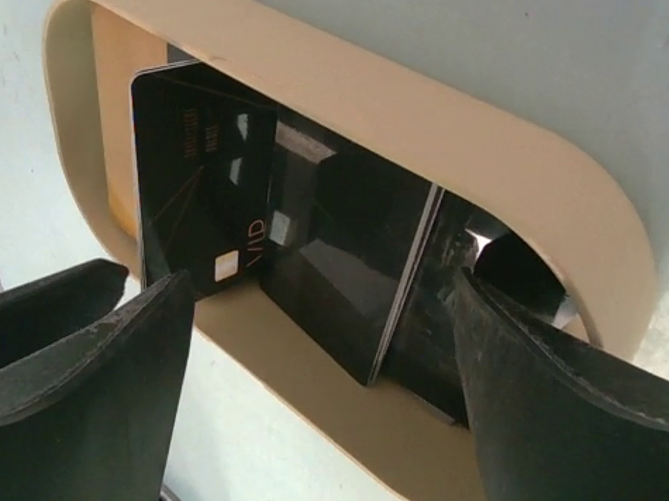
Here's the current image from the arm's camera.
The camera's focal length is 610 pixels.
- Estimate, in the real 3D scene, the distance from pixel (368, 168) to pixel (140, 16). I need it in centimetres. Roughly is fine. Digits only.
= 7
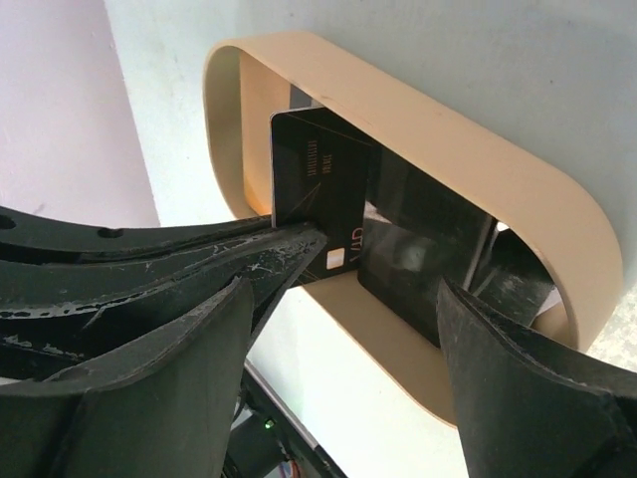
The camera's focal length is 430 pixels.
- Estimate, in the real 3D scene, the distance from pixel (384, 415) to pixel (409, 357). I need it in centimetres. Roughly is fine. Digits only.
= 14
